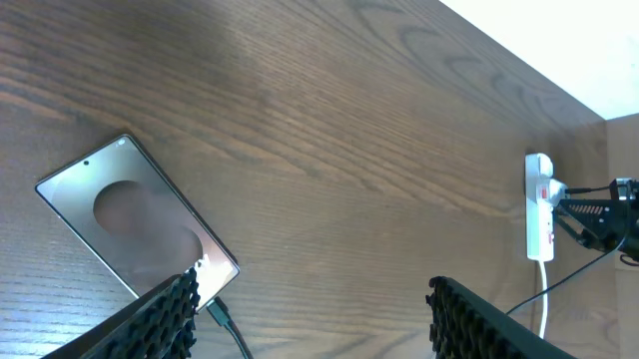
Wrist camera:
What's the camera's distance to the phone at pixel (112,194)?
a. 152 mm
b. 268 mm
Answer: b. 268 mm
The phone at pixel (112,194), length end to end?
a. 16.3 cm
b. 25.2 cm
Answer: a. 16.3 cm
